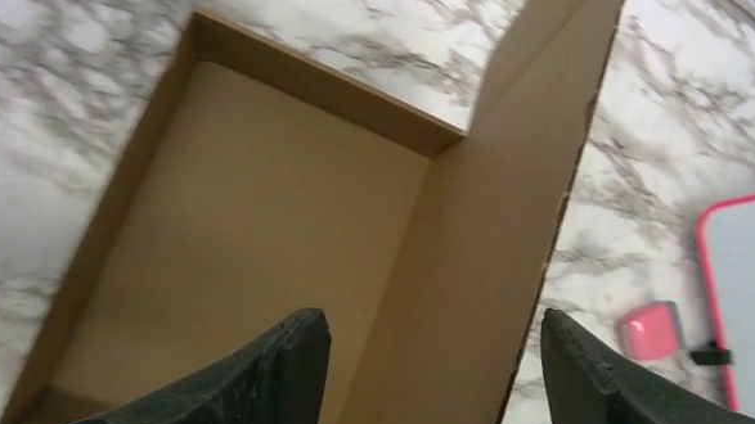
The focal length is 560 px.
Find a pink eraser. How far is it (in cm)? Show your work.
Location: (651, 337)
Endpoints: (621, 338), (678, 326)
Size in the image = sqrt((678 - 621)^2 + (338 - 326)^2) = 58 px
Real size: about 5.2 cm
Depth = focal length * real size / size in the image = 560 * 5.2 / 58 = 50.2 cm
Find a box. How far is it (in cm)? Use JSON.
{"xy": [299, 195], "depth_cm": 39.4}
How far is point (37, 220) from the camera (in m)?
0.338
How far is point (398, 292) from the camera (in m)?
0.366
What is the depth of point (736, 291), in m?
0.484
